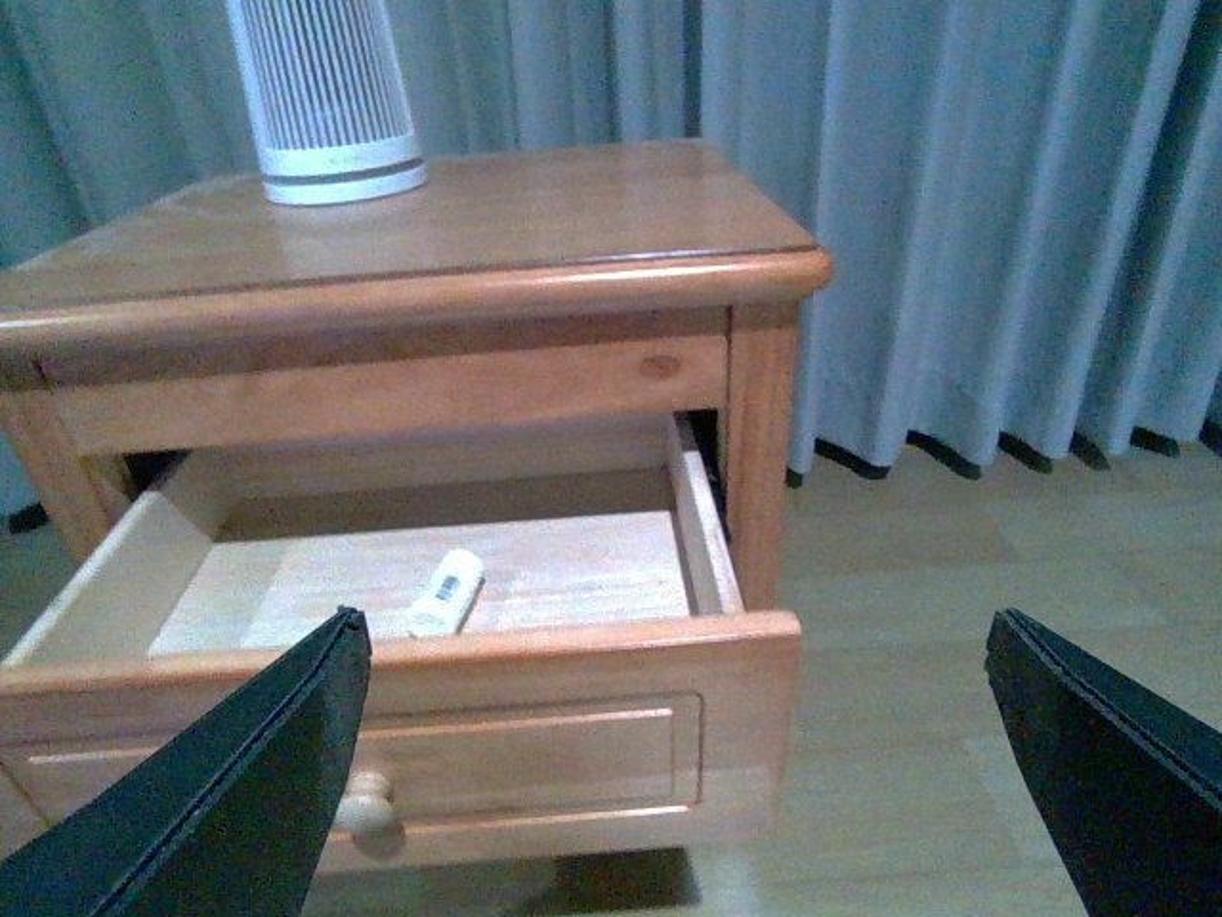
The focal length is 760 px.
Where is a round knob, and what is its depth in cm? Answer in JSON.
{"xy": [367, 812], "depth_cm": 31.5}
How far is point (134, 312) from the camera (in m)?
0.391
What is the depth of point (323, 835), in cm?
8.9
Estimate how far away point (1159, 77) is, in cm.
81.7
